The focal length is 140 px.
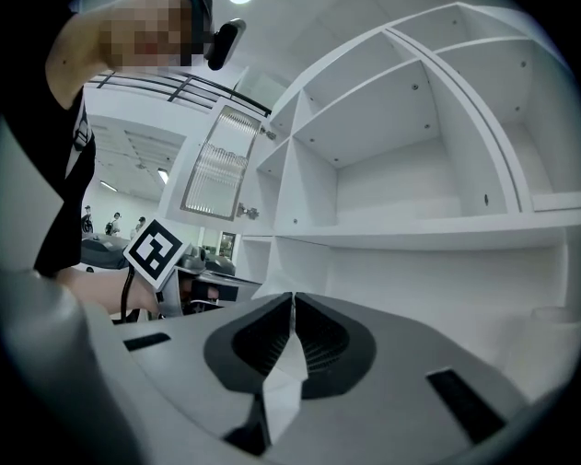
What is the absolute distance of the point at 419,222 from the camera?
116 mm

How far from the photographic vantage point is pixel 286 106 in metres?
0.544

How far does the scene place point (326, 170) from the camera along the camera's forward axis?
485 millimetres

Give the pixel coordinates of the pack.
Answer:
[273, 284]

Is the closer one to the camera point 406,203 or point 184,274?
point 184,274

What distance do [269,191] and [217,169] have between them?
256 millimetres

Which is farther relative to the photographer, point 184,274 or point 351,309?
point 184,274

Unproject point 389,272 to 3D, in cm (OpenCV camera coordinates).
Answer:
(27.1, 11.0, 32.5)

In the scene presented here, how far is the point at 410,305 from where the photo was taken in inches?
10.38

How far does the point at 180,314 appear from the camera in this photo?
120 mm

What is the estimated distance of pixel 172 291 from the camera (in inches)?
4.74

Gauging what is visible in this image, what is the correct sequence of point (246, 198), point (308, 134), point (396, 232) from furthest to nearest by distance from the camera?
point (246, 198) → point (308, 134) → point (396, 232)

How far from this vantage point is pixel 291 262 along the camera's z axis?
376mm

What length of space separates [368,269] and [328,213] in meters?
0.229

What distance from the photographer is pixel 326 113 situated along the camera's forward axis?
28.9 centimetres

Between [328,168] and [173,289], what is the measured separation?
21.80 inches

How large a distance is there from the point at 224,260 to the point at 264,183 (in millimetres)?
725

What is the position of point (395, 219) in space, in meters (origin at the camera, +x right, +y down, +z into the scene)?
(0.293, -0.035, 0.332)
